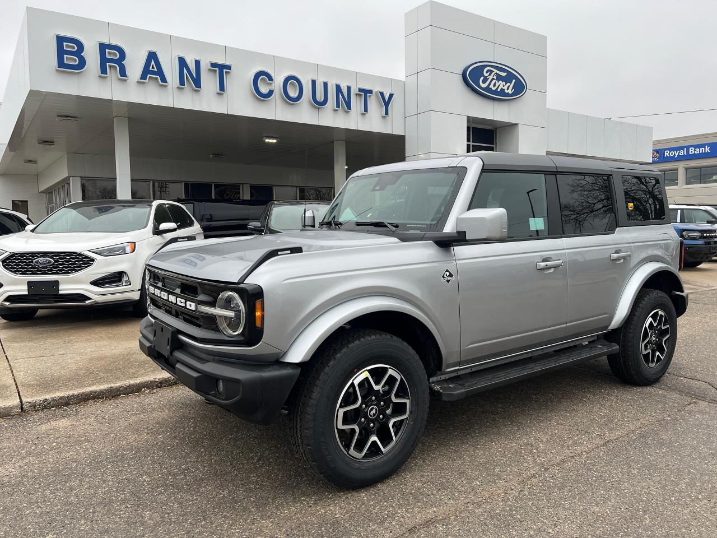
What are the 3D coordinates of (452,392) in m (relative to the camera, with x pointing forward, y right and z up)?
(3.13, 0.58, -0.76)

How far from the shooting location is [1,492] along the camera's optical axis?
2926 millimetres

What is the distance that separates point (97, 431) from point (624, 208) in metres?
4.67

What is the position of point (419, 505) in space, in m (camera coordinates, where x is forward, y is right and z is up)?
(2.73, 0.33, -1.26)

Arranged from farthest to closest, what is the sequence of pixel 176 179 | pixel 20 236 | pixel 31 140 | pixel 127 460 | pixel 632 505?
pixel 176 179 → pixel 31 140 → pixel 20 236 → pixel 127 460 → pixel 632 505

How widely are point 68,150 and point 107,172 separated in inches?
68.7

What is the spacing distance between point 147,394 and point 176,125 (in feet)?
37.3

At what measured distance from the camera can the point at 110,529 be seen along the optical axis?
254 centimetres

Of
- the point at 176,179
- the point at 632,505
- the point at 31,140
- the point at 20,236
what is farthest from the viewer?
the point at 176,179

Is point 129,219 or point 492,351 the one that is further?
point 129,219

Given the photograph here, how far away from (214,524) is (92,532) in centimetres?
59

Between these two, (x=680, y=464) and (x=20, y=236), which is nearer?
(x=680, y=464)

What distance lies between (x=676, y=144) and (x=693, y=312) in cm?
5845

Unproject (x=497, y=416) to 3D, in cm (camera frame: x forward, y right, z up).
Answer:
(394, 107, -114)

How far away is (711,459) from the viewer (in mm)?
3211

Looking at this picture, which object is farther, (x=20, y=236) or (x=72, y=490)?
(x=20, y=236)

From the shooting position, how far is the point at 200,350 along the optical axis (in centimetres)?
280

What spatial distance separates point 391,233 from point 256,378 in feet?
4.62

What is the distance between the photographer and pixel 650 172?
4.88 metres

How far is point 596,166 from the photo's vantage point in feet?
14.4

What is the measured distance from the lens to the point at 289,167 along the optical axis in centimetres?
2362

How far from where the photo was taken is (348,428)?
110 inches

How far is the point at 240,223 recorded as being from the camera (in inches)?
546
